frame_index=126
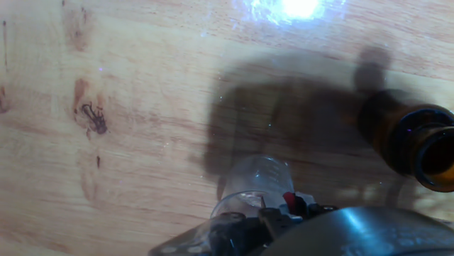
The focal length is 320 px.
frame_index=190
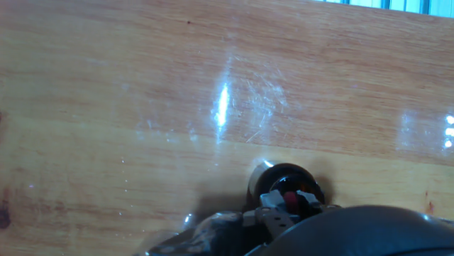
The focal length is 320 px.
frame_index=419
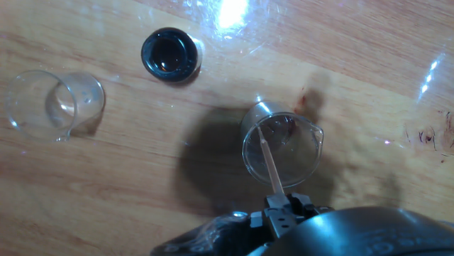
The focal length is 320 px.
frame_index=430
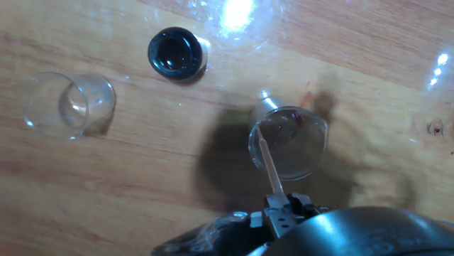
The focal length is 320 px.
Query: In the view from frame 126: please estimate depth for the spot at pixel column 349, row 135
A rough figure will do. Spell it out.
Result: Thirty centimetres.
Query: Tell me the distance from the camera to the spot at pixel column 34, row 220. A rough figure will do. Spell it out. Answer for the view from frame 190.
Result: Thirty-three centimetres.
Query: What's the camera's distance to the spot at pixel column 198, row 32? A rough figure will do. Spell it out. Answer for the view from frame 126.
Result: Twenty-nine centimetres.
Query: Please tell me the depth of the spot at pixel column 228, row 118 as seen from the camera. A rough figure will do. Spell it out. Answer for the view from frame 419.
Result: Forty-two centimetres.
